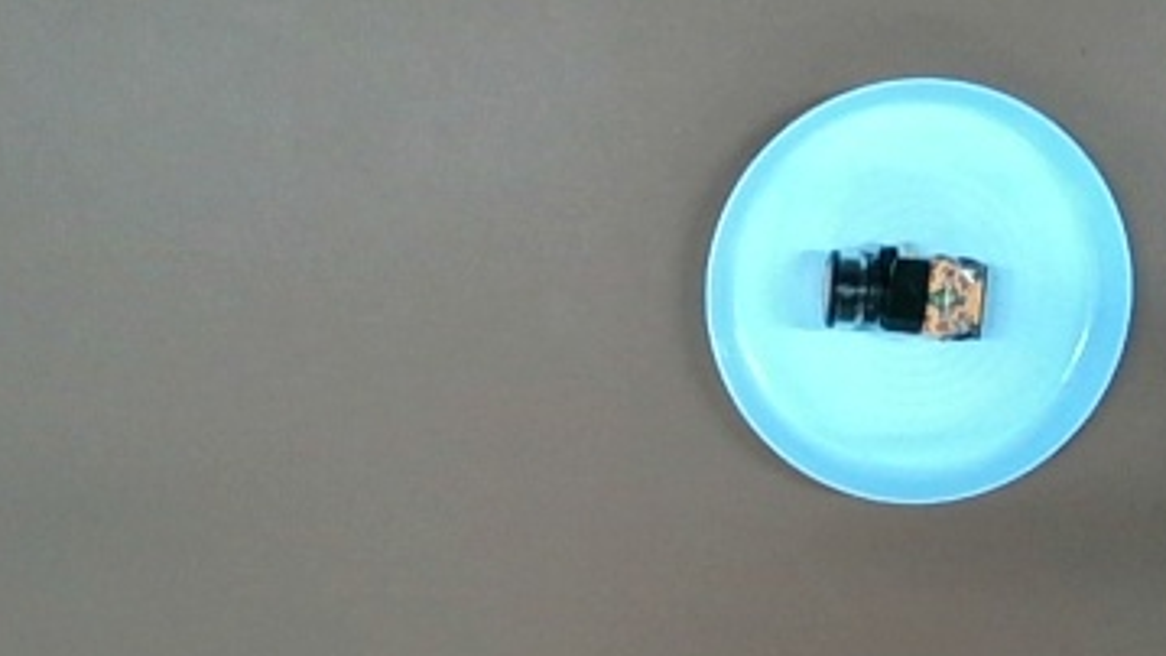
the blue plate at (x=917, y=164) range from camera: 554mm
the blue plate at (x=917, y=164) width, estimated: 187mm
